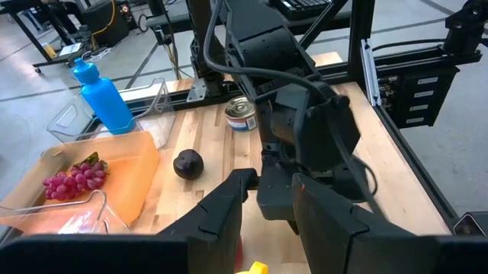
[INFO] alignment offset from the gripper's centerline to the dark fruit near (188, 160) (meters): 0.120 left, then 0.143 down
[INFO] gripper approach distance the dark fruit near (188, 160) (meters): 0.328
